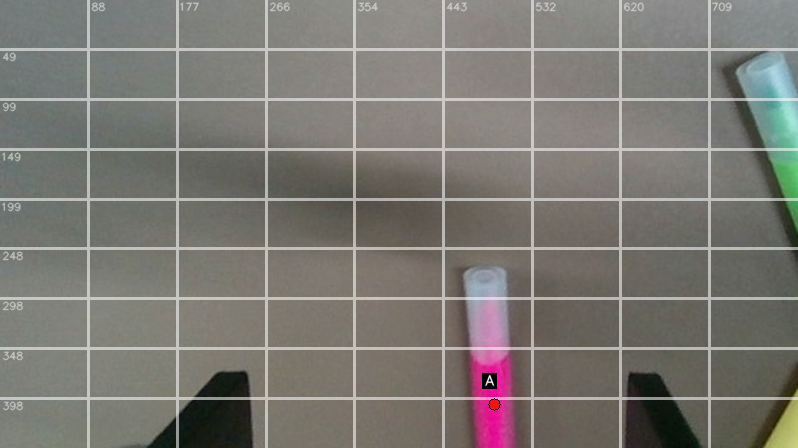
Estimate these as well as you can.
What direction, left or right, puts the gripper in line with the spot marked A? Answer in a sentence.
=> To line up with the spot marked A, the gripper must shift right.
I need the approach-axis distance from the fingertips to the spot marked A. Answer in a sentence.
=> Projected onto the approach axis, the distance from the fingertips to the spot marked A comes to 8.9 centimetres.
